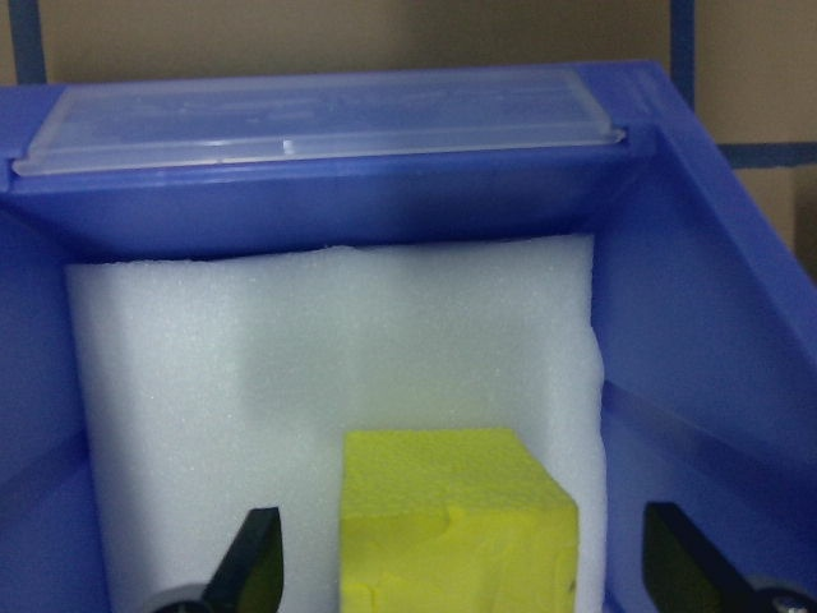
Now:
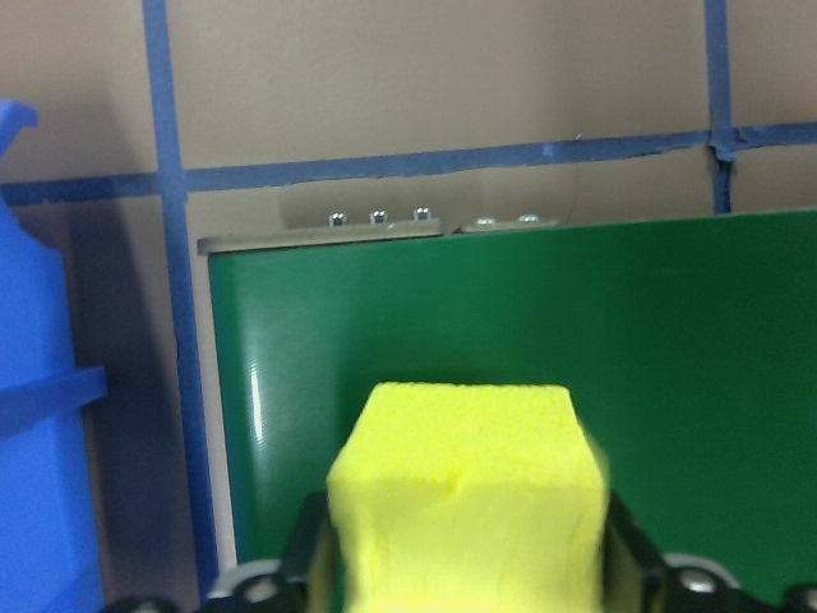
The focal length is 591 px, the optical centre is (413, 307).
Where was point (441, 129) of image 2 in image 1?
out of view
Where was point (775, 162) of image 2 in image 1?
out of view
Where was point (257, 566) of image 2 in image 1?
on the gripper
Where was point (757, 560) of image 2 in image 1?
out of view
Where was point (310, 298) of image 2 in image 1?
out of view
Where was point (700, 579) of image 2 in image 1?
on the gripper
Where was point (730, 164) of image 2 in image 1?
out of view
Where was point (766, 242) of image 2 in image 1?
out of view
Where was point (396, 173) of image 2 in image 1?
out of view
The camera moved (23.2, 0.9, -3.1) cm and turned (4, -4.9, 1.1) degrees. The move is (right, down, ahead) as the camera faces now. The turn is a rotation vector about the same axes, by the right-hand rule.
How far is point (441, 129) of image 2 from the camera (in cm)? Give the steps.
Match in image 1: out of view, so can't triangulate
Estimated depth ≈ 25.9 cm
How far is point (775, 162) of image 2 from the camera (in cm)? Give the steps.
Match in image 1: out of view, so can't triangulate
Estimated depth ≈ 26.2 cm
